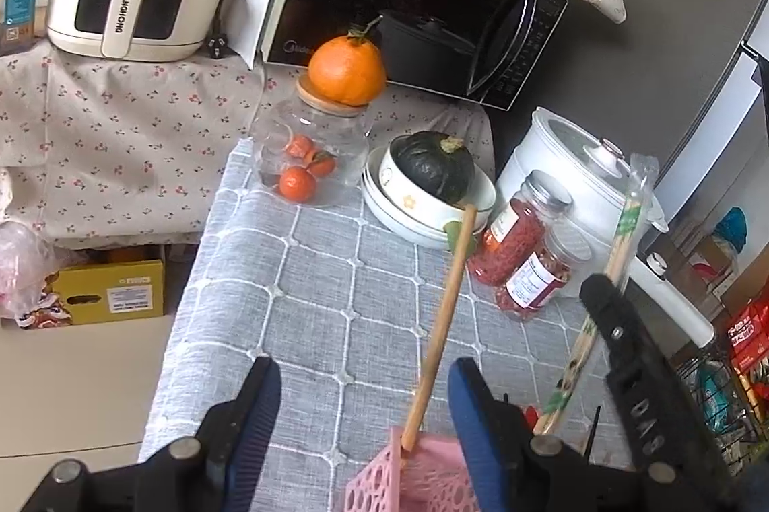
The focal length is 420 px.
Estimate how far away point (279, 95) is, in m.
0.52
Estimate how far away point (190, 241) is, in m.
0.59
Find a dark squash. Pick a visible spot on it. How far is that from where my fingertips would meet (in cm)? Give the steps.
Where the fingertips would meet: pixel (363, 373), depth ~ 13.1 cm
Dark squash: pixel (439, 163), depth ~ 45.8 cm
Ahead = object depth - fingertip depth = 45.8 - 13.1 = 32.7 cm
Right of the fingertips ~ 8.6 cm
Down from the fingertips ~ -15.1 cm
Total distance = sqrt(ahead**2 + right**2 + down**2) = sqrt(32.7**2 + 8.6**2 + (-15.1)**2) = 37.0 cm
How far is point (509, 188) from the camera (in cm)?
51.2
